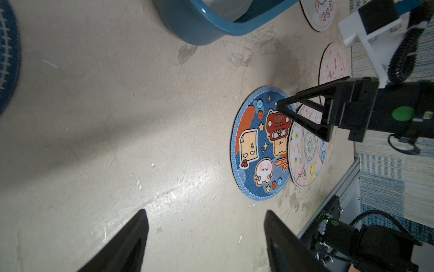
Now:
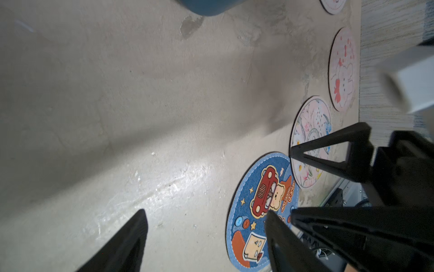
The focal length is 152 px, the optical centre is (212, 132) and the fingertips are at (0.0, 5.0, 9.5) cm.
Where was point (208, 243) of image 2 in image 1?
[203, 247]
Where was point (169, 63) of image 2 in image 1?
[167, 86]
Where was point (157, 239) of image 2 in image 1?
[156, 242]
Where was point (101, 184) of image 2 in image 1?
[107, 192]
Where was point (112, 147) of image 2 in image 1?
[117, 160]
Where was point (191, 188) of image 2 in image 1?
[187, 195]
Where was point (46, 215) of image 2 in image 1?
[61, 219]
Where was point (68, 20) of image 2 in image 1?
[83, 57]
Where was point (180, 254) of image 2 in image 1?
[177, 257]
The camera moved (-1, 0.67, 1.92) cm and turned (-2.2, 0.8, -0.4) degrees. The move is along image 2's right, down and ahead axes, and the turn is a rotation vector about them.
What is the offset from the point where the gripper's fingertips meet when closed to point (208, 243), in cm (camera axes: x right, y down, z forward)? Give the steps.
Match in image 1: (203, 247)
Lens distortion: small
Without the rotation = (203, 247) rotated by (2.2, -0.8, 0.4) degrees = (200, 238)
Disparity in x = 200 - 208 = -8 px, too small to triangulate
Depth ≈ 18.6 cm
Right of the camera ≈ -0.5 cm
Down from the camera ≈ 12.7 cm
Offset = (right, down, depth) - fingertips = (-0.5, 12.7, 18.6) - (0.0, 5.0, 9.5) = (-0.5, 7.7, 9.1) cm
Between the fingers? no
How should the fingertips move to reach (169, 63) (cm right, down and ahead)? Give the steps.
Match in image 1: (167, 86)
Lens distortion: small, but non-square pixels can throw off triangulation
Depth ≈ 14.1 cm
Right of the camera ≈ -4.0 cm
Down from the camera ≈ -6.0 cm
Offset = (right, down, depth) - fingertips = (-4.0, -6.0, 14.1) - (0.0, 5.0, 9.5) = (-4.0, -11.0, 4.6) cm
Between the fingers? no
